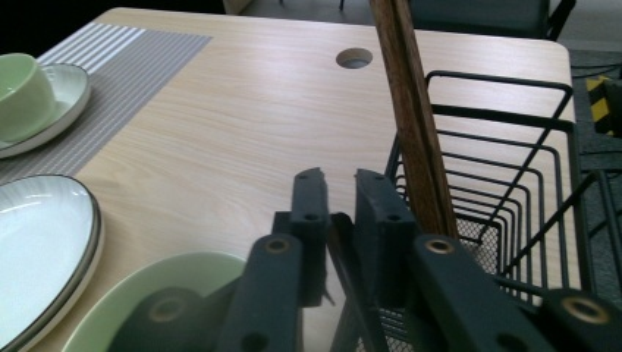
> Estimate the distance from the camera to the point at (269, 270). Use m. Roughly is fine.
That's 0.06 metres.
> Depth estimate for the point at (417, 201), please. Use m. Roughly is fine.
Estimated at 0.16 metres.
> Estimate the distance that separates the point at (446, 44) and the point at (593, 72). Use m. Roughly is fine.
They're about 1.31 metres apart.
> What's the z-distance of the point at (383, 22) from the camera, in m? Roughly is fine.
The camera is 0.15 metres from the point at (383, 22).
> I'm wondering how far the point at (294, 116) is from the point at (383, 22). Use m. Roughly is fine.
About 0.23 metres.
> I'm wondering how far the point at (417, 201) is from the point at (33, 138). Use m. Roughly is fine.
0.44 metres or so.
